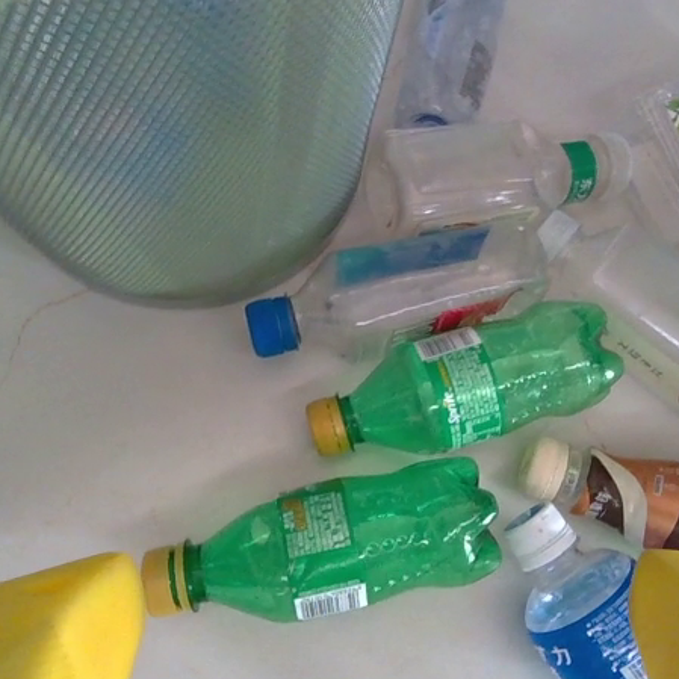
How far are you from the green bottle at (345, 545)? Measure from the fingertips. Use inches. Answer in a sentence. Answer: The distance separating the green bottle at (345, 545) from the fingertips is 6.5 inches.
